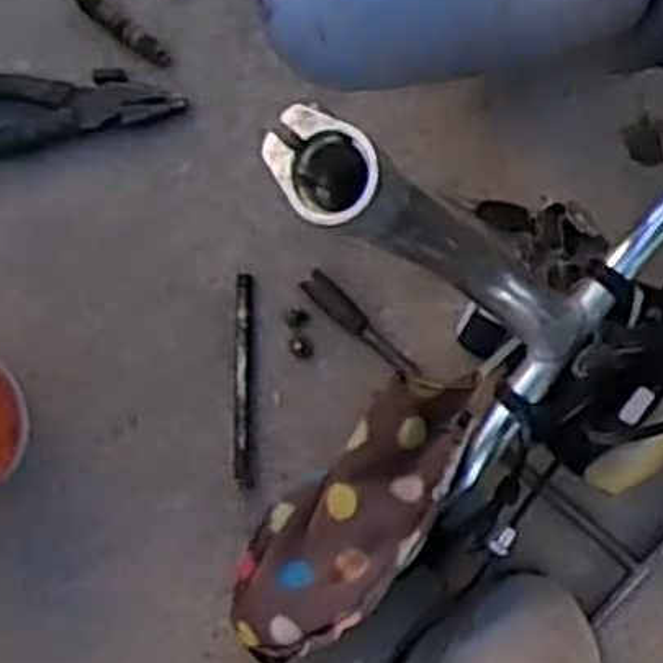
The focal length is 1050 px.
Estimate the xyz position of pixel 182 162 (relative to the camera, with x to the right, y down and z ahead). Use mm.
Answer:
(-95, -107, 733)

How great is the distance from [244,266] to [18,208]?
157mm

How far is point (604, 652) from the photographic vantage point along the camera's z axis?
668mm

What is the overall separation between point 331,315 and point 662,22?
0.304m

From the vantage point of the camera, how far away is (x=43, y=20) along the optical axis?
29.72 inches

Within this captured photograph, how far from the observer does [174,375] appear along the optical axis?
0.715 m

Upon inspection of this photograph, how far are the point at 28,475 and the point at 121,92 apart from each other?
0.846 feet

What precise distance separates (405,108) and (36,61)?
0.246 metres

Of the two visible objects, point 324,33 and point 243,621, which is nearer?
point 324,33

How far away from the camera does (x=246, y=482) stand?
2.337 ft

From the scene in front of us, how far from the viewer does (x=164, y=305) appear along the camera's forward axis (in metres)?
0.726

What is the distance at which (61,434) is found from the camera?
2.354ft

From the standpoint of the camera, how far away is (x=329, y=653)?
68.2cm

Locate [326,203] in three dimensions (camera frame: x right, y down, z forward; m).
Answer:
(-0.001, -0.048, 0.423)

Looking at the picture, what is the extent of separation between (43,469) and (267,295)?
18.7cm

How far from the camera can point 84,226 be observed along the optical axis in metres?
0.742

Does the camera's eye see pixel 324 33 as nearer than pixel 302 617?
Yes

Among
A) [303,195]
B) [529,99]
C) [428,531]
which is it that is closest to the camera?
[303,195]

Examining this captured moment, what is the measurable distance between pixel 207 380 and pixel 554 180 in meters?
0.263

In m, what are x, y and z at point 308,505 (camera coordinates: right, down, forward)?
(-0.015, 0.111, 0.669)

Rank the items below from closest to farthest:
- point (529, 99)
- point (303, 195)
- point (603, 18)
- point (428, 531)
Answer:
point (303, 195), point (603, 18), point (428, 531), point (529, 99)

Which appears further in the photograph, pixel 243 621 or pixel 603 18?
pixel 243 621

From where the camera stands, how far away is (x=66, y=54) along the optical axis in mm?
750
